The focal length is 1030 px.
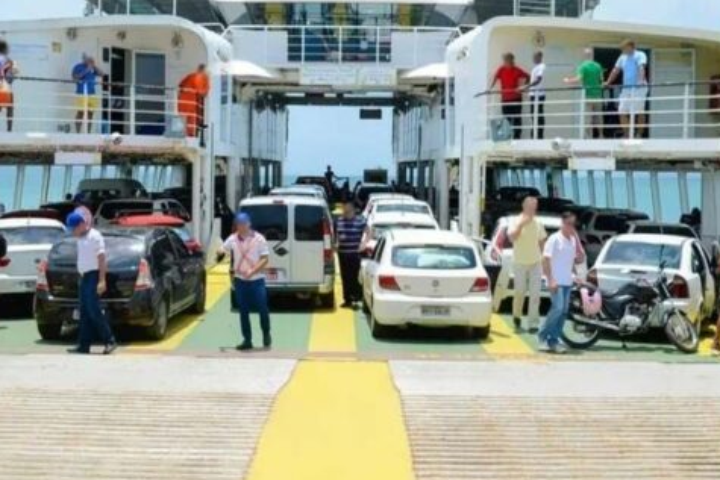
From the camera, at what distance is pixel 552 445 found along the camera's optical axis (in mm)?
7042

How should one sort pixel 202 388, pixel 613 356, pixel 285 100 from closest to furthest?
pixel 202 388 → pixel 613 356 → pixel 285 100

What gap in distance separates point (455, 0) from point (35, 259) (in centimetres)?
1700

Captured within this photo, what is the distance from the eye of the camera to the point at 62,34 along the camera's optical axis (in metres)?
21.8

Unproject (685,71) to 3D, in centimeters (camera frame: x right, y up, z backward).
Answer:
(682, 353, -2157)

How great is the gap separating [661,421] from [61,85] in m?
17.3

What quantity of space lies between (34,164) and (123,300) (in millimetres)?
12002

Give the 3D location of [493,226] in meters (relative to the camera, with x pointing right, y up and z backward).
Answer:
(2.80, 0.30, -21.79)

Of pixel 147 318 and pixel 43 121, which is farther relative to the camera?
pixel 43 121

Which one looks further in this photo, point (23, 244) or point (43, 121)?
point (43, 121)

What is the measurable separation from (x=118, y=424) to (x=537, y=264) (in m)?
7.56

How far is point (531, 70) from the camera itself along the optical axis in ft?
68.2

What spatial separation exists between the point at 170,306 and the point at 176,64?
11.0 m

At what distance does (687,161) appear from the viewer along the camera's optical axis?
19577 mm

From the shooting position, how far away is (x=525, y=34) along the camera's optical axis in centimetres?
2057

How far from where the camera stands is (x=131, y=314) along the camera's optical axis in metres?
12.5

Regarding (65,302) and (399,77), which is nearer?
(65,302)

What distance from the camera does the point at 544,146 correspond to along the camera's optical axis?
18003mm

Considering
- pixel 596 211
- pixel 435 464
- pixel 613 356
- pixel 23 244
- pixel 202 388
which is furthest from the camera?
pixel 596 211

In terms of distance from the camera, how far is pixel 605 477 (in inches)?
250

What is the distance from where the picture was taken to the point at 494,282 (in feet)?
54.2

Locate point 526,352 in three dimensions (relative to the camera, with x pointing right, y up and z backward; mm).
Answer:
(1972, -1318, -12387)

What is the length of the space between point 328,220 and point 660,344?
205 inches
